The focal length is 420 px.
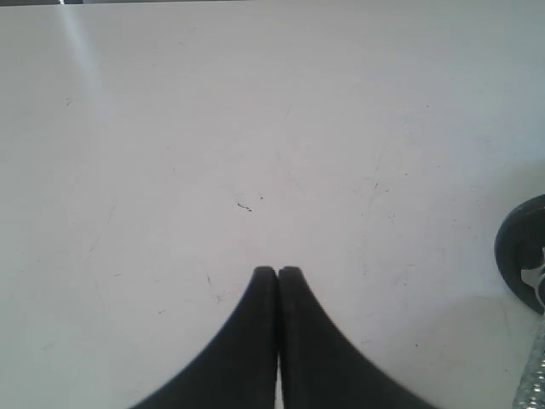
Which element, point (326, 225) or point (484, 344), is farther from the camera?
point (326, 225)

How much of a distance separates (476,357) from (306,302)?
0.180 meters

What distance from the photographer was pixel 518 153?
0.350m

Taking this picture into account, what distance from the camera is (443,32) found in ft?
1.764

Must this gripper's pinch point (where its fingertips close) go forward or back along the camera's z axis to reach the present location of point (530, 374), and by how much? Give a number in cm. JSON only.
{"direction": "forward", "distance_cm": 4.5}

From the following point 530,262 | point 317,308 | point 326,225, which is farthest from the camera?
point 326,225

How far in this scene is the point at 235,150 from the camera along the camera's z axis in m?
0.368

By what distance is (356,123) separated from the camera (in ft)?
1.285

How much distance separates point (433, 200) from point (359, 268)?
87mm

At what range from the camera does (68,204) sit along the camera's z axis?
328 millimetres

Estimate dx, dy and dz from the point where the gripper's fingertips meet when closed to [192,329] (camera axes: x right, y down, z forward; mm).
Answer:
(-48, 52, 127)

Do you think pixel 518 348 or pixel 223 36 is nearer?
pixel 518 348

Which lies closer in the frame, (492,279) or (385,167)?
(492,279)

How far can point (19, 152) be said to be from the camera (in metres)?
0.378

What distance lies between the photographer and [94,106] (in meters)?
0.431

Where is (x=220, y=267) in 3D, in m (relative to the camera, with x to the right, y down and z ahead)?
(-0.034, 0.054, 0.277)

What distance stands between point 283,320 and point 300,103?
1.156ft

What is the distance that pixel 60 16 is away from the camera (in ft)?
2.042

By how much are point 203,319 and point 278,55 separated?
0.351m

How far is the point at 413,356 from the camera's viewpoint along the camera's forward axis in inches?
9.00

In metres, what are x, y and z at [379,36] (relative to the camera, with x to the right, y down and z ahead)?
(0.138, -0.190, 0.537)

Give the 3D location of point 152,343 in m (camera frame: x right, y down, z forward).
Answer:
(-0.068, 0.090, 0.241)

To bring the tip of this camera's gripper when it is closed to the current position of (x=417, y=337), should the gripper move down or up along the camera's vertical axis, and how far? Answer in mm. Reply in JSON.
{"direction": "down", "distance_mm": 53}

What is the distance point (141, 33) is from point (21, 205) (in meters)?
0.325

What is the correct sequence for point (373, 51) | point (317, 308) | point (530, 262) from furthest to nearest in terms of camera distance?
point (373, 51)
point (530, 262)
point (317, 308)

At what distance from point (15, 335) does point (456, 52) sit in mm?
505

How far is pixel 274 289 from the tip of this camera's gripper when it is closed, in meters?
0.021
